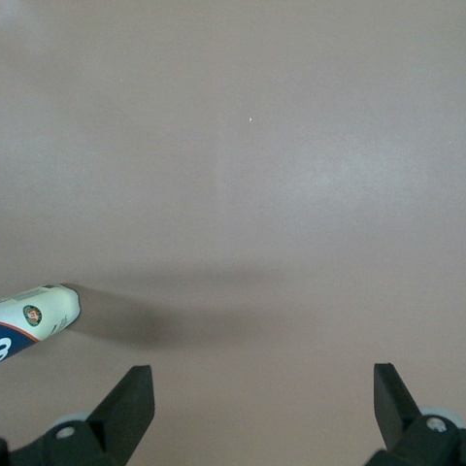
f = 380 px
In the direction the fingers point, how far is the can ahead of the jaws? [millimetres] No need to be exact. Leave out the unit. 256
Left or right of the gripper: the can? left
